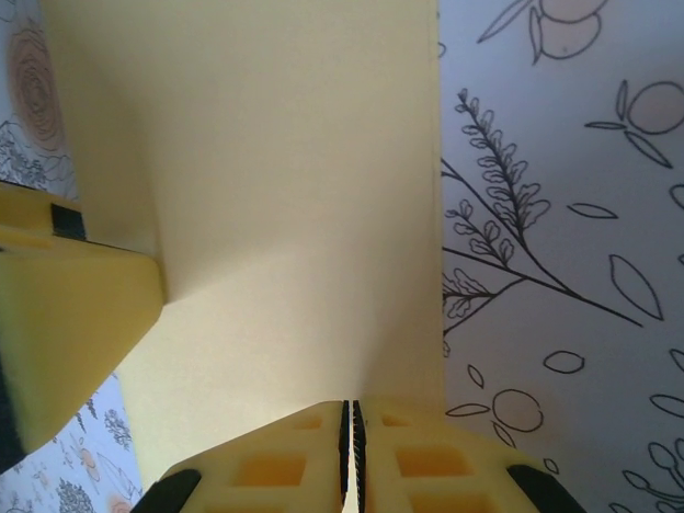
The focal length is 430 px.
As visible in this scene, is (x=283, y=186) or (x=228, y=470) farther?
(x=283, y=186)

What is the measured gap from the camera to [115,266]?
0.296 feet

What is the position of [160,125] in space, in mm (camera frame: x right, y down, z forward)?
(-46, -33, 109)

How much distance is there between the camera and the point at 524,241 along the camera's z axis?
0.07 meters

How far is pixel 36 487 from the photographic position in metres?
0.27

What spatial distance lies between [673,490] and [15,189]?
0.17 m

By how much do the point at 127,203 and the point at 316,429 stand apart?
0.09m

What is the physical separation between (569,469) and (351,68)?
3.31 inches

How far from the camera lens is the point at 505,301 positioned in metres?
0.08

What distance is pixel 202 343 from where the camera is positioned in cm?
12.0

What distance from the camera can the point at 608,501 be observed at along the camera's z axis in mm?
75

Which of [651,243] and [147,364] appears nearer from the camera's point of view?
[651,243]

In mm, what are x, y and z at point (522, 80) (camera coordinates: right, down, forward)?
(28, -27, 65)

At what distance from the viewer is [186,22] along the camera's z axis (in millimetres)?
97

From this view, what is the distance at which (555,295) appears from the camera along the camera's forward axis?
0.232 feet

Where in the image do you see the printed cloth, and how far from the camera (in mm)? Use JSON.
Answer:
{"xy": [562, 214], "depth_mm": 67}

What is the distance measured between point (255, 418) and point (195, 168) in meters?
0.07

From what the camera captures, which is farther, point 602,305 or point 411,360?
point 411,360
